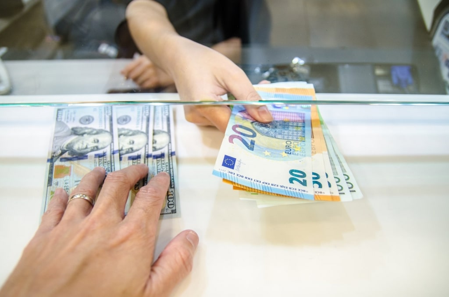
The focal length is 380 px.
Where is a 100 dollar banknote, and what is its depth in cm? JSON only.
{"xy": [165, 157], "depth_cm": 36.9}
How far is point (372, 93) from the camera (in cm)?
41.5
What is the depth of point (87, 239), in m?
0.291
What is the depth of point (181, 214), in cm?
33.3
